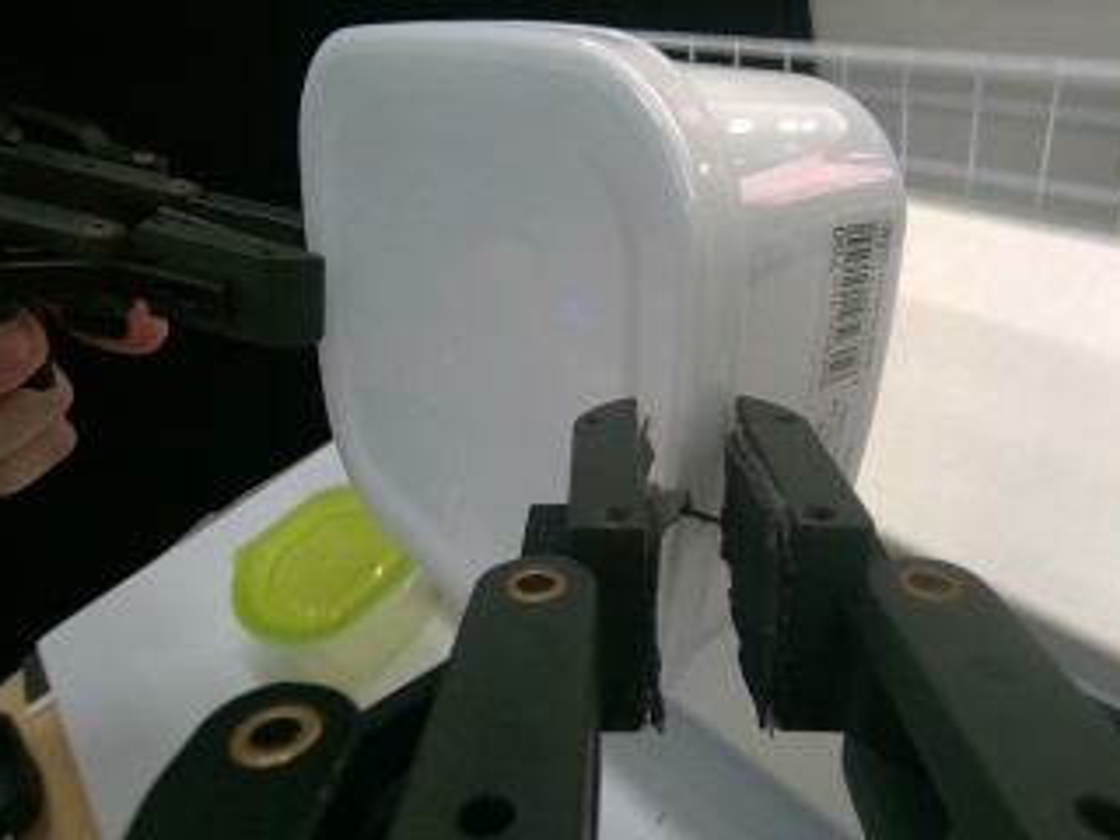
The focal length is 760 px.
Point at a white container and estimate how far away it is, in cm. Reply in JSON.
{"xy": [607, 218], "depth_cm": 11.1}
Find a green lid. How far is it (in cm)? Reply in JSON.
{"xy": [323, 565], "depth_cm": 41.8}
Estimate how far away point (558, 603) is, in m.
0.07
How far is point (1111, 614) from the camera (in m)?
0.15
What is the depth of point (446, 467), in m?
0.19
